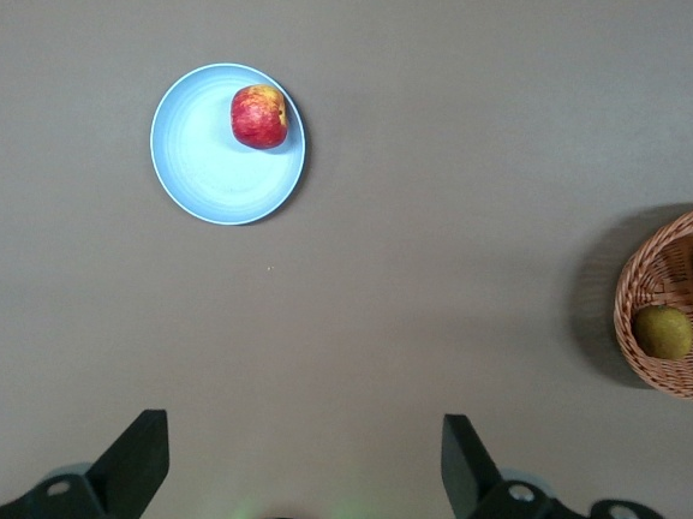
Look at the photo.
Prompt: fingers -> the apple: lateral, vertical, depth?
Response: Left 80 mm, up 208 mm and forward 390 mm.

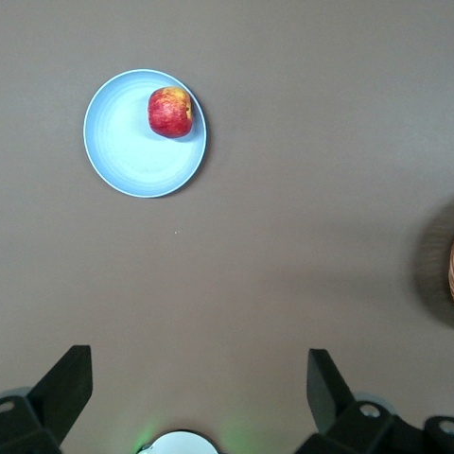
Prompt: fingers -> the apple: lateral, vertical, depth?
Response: Left 70 mm, up 203 mm and forward 386 mm.

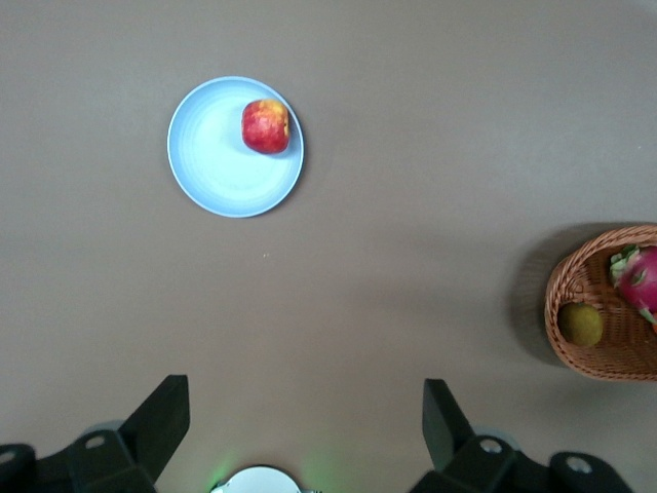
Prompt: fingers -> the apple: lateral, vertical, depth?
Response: Left 79 mm, up 207 mm and forward 386 mm.

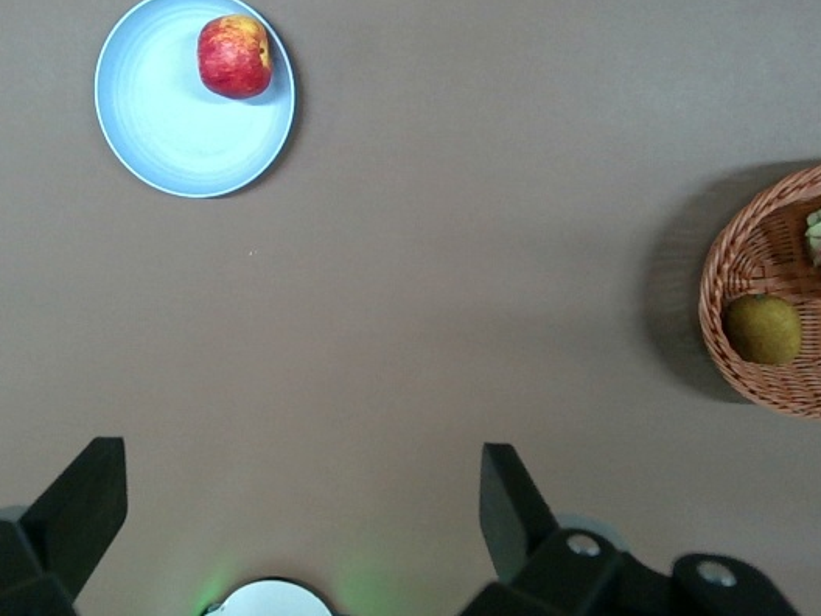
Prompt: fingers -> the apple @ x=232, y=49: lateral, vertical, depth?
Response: Left 88 mm, up 207 mm and forward 389 mm.

